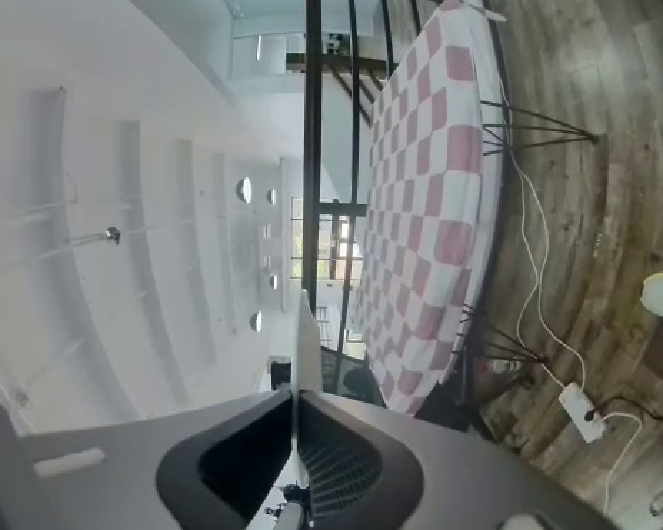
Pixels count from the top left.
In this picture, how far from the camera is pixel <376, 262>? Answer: Roughly 860 mm
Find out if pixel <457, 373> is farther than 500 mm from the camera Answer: Yes
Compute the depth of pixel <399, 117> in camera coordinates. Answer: Roughly 618 mm
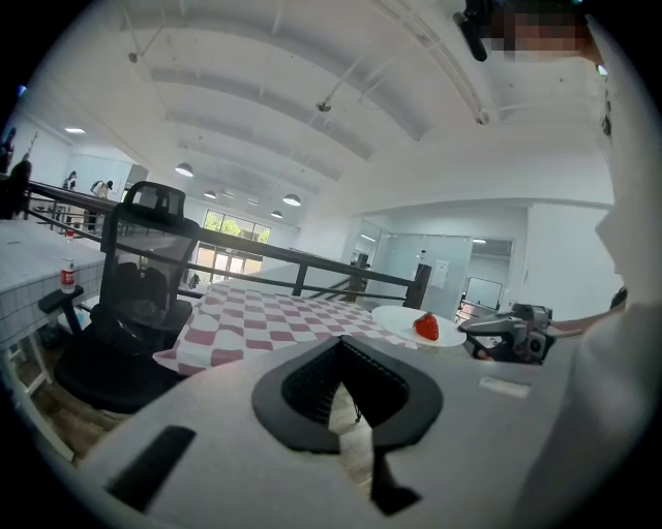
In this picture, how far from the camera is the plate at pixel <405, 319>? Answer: Roughly 258 mm
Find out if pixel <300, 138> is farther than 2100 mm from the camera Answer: Yes
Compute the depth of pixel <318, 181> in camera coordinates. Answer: Roughly 5051 mm
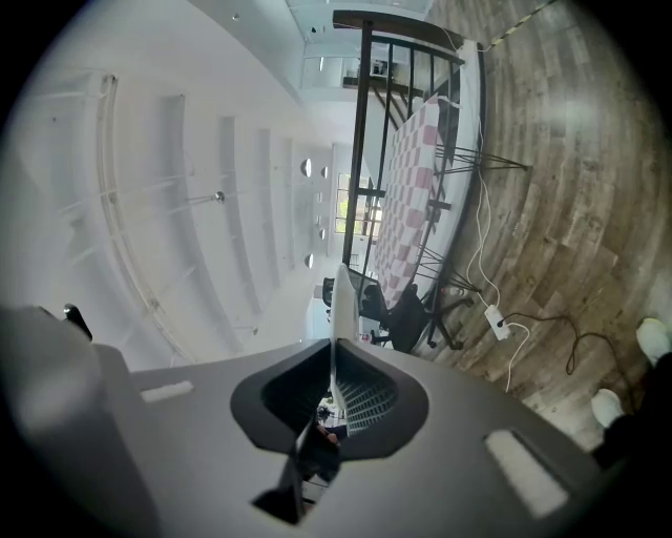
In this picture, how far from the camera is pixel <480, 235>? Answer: Roughly 1012 mm
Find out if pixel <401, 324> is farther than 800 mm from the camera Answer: Yes
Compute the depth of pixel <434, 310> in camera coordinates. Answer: Roughly 1355 mm
